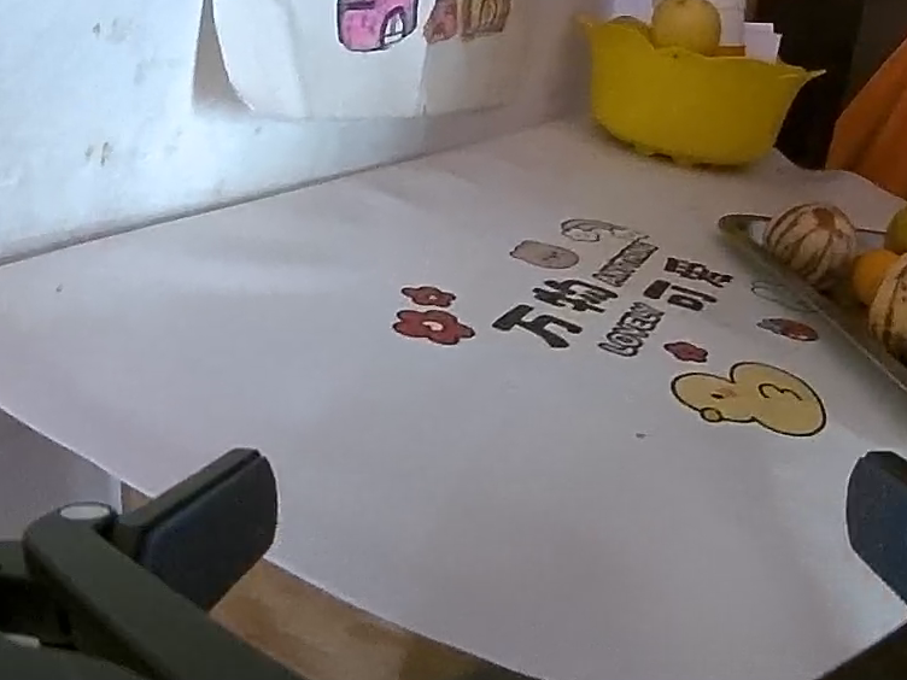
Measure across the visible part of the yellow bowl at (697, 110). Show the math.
True size ≈ 16.6 cm
Opposite edges: (592, 73), (780, 125)
Size in pixels = sqrt((780 - 592)^2 + (125 - 73)^2) = 195 px
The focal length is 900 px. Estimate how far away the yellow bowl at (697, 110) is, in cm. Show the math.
Distance from the camera = focal length * true size / size in pixels = 900 * 16.6 / 195 = 76.6 cm
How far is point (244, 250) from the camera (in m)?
0.36
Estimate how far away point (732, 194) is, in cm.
67.9
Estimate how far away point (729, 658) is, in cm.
19.2
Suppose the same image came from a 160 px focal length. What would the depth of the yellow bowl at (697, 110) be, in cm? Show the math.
Distance from the camera = focal length * true size / size in pixels = 160 * 16.6 / 195 = 13.6 cm
